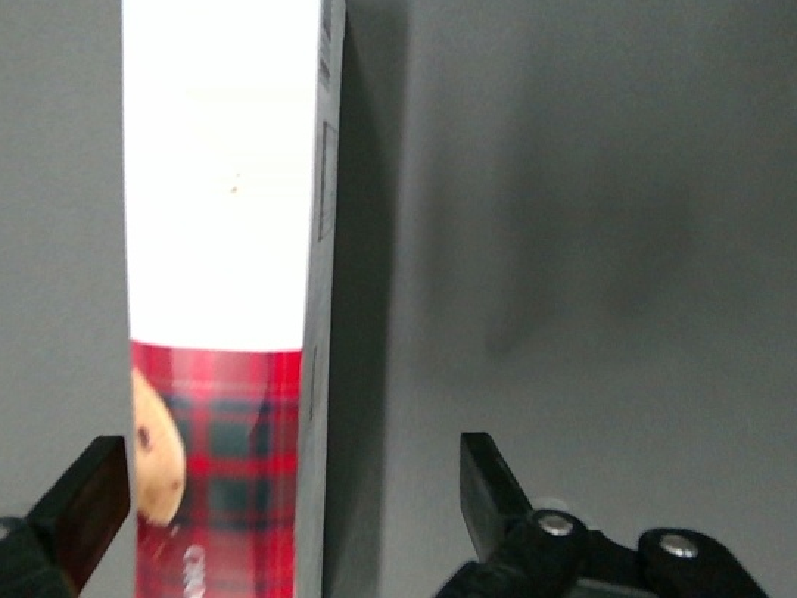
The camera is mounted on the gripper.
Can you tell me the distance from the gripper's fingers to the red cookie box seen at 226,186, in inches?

3.2

